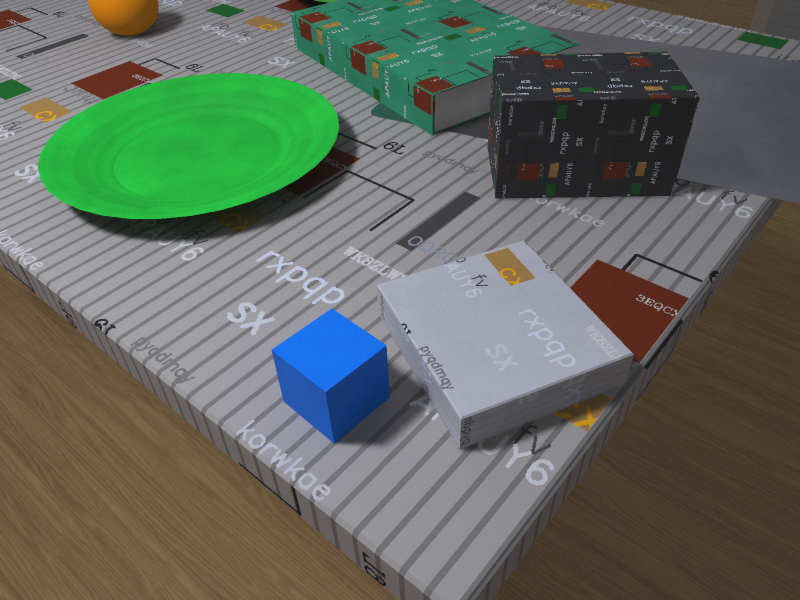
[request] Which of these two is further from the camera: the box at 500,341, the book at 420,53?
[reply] book
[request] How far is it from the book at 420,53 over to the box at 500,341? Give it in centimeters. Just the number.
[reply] 32.0
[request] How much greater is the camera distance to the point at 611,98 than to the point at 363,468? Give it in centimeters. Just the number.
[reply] 10.2
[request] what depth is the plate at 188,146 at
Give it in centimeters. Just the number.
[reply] 50.1
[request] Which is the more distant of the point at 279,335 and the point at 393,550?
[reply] point at 279,335
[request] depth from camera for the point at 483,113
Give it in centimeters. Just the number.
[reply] 53.0
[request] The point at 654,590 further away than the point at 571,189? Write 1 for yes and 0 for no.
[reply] 1
